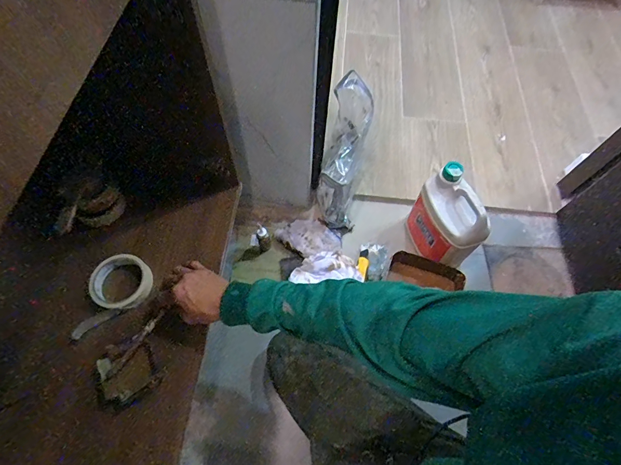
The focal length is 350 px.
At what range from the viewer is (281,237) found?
3.020 ft

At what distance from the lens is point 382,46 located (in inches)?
52.27

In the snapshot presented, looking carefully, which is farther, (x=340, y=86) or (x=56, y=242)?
(x=340, y=86)

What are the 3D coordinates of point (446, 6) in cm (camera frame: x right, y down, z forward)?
(57.3, -95.0, 149.1)

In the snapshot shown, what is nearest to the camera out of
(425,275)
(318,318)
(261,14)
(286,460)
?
(318,318)

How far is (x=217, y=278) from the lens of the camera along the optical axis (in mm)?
571

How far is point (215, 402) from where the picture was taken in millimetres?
761

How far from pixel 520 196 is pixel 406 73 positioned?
2.024 feet

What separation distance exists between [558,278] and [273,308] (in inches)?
30.74

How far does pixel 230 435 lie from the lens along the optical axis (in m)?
0.743

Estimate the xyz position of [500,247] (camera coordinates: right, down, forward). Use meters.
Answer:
(0.502, 0.040, 0.937)

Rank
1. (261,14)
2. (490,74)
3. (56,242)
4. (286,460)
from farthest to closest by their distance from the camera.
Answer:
(490,74)
(286,460)
(56,242)
(261,14)

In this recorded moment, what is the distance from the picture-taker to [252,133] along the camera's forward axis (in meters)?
0.739

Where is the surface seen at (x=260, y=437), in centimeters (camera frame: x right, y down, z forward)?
(-10.5, 43.2, 74.5)

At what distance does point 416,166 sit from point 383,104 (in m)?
0.256

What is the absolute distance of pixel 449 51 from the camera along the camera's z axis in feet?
4.328

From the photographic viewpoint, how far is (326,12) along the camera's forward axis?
0.581 metres

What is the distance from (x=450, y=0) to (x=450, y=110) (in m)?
0.701

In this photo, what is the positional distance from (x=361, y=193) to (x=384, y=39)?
702 millimetres

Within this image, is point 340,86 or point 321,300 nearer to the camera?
point 321,300

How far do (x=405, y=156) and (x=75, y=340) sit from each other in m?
0.929

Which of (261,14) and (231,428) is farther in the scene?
(231,428)

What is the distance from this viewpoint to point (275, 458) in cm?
73.0
